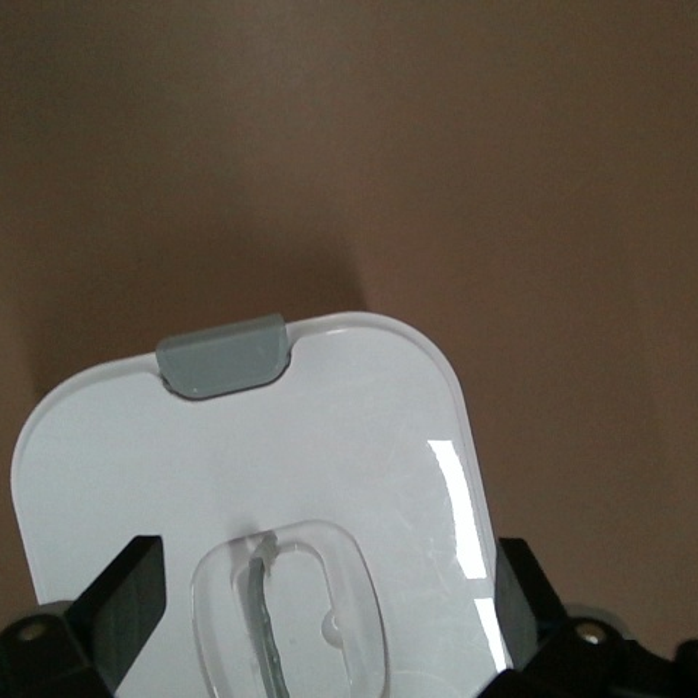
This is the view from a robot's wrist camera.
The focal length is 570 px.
Which is closest to the gripper fingers — the handle at 268,628 or the lid at 332,420?
the lid
